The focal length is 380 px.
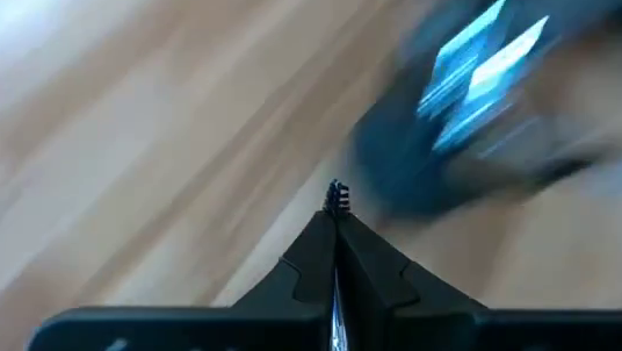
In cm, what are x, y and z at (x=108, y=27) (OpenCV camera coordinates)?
(-12.2, -8.9, 22.1)

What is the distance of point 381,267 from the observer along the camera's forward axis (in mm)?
72

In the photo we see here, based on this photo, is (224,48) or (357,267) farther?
(224,48)

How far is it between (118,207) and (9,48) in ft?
0.38

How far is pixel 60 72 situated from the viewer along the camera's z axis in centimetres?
21.0

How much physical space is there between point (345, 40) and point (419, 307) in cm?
21.7

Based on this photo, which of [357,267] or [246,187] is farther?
[246,187]

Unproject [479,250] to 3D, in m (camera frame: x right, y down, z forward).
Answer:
(0.099, 0.044, 0.222)

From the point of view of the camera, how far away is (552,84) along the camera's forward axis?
26.3cm

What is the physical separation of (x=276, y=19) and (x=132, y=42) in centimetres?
9.0

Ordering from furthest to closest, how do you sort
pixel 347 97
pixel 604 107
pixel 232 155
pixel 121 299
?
pixel 604 107
pixel 347 97
pixel 232 155
pixel 121 299

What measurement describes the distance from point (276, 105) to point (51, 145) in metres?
0.12

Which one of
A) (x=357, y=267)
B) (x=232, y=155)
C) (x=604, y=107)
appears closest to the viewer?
(x=357, y=267)

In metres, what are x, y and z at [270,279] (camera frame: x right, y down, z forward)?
(-0.007, 0.018, 0.067)

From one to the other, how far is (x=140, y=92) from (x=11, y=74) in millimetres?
71

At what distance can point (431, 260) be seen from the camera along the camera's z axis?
216 mm

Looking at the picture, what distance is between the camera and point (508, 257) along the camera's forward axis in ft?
0.74

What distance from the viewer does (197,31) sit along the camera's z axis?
0.23m

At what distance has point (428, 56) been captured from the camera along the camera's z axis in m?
0.25

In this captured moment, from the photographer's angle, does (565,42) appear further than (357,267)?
Yes

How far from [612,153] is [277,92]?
229mm

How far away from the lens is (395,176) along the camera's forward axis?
22.5 cm

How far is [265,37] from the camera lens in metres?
0.24
